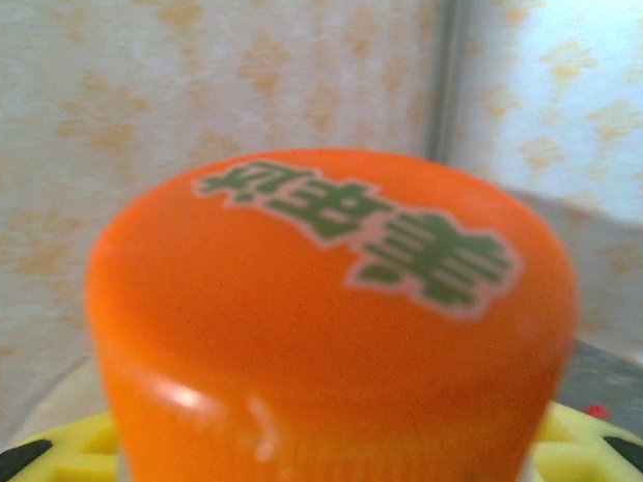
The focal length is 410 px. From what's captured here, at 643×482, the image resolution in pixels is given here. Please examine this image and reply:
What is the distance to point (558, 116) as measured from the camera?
533 millimetres

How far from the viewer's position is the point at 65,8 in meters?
0.220

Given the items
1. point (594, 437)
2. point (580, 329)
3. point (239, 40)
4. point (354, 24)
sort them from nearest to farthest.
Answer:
1. point (594, 437)
2. point (239, 40)
3. point (354, 24)
4. point (580, 329)

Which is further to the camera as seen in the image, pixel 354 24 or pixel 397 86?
pixel 397 86

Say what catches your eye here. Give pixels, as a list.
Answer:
- orange bottle cap (333,303)

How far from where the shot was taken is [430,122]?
2.018ft

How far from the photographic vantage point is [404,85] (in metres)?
0.530

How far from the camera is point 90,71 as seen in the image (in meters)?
0.240

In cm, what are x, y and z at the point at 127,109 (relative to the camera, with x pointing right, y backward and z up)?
(-12.8, -26.5, 8.6)

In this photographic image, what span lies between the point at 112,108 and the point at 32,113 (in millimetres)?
45

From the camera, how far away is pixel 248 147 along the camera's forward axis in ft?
1.181

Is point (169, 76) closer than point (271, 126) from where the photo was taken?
Yes

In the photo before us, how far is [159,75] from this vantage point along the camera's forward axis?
0.273 meters

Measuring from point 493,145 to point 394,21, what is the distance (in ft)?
0.820

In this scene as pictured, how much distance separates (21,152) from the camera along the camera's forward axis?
22.8 cm

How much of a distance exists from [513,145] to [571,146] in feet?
0.243

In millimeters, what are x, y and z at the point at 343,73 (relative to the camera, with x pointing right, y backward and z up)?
(23, -424, 175)

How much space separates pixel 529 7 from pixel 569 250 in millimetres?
342
